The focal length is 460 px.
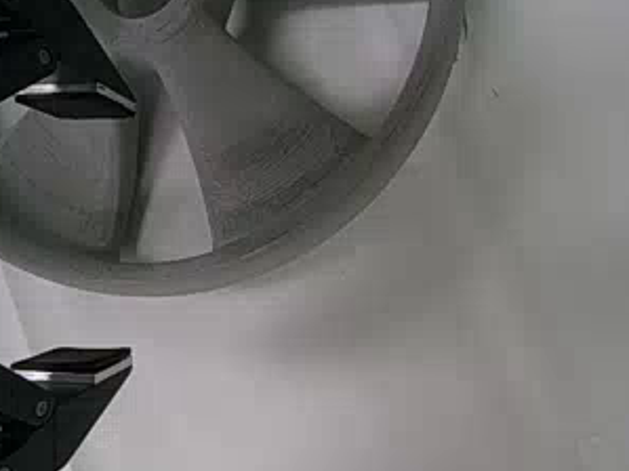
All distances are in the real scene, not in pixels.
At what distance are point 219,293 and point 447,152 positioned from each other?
0.138 meters

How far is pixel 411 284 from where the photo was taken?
224mm

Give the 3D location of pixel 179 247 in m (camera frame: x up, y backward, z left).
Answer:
(-0.006, -0.248, 0.072)

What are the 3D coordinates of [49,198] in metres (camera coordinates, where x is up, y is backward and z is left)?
(0.019, -0.237, 0.135)

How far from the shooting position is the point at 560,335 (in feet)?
0.686

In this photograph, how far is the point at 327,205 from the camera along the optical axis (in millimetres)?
198

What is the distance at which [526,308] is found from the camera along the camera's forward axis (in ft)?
0.698

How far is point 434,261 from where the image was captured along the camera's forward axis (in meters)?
0.223

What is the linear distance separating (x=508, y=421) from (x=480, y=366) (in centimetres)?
2.8

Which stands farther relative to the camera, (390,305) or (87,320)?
(87,320)

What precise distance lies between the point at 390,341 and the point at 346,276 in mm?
39

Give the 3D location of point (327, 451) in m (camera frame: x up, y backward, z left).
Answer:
(-0.109, -0.229, -0.007)

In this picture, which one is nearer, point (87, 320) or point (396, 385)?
point (396, 385)

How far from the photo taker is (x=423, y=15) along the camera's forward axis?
0.224 m

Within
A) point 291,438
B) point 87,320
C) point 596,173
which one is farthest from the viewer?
point 87,320

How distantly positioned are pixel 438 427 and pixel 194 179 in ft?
0.584

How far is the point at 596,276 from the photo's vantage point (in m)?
0.207

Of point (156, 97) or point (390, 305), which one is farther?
point (156, 97)

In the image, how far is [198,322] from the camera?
0.246 m

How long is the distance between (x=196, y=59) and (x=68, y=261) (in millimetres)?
114

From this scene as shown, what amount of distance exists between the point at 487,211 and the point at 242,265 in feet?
0.393

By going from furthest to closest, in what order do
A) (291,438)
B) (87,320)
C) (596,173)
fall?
(87,320)
(291,438)
(596,173)

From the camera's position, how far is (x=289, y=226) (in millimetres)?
201
